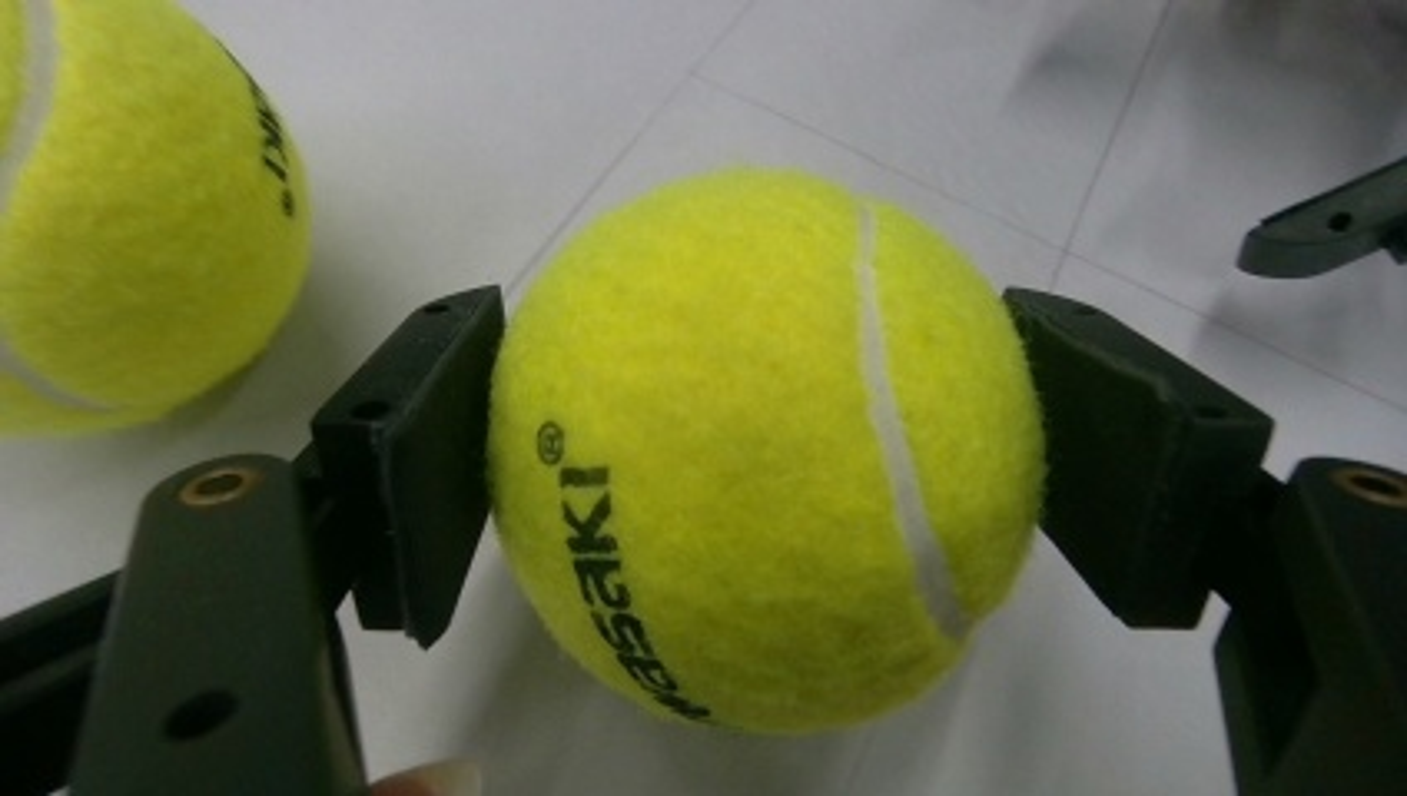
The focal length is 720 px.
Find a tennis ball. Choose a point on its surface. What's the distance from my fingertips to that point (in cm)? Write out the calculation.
Where the fingertips would meet: pixel (735, 367), depth ≈ 10.8 cm
Tennis ball: pixel (768, 456), depth ≈ 6.2 cm
Forward = object depth - fingertip depth = 6.2 - 10.8 = -4.6 cm
Right of the fingertips ≈ 0.1 cm
Down from the fingertips ≈ 1.0 cm
Total distance = √(forward² + right² + down²) = √((-4.6)² + 0.1² + 1.0²) = 4.7 cm
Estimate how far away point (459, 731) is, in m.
0.106
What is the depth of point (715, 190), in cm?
7.5
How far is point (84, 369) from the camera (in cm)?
8.8
